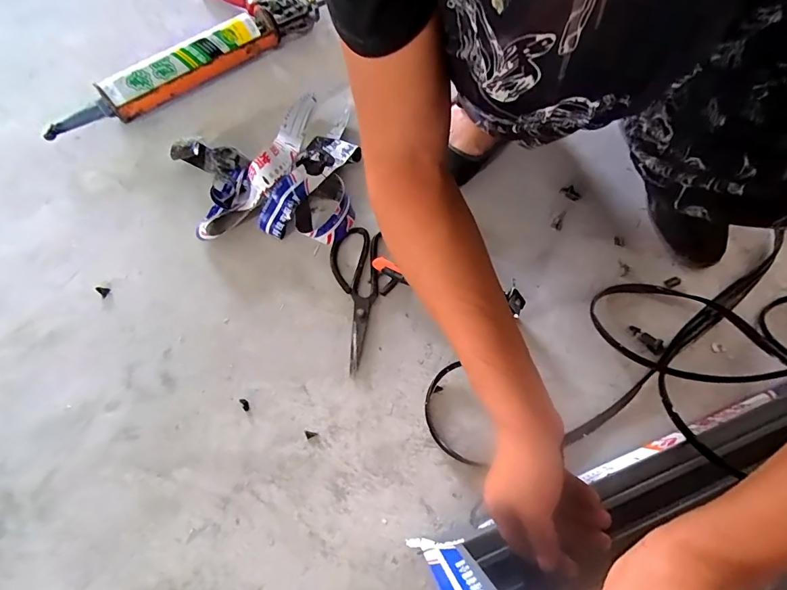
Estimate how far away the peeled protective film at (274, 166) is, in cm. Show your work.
Edges: (171, 157), (360, 157)
True span ≈ 23.0 cm
Span in the image = 360 - 171 = 189 px
Focal length ≈ 420 px
Depth = focal length × true span / span in the image = 420 × 23.0 / 189 = 51.1 cm
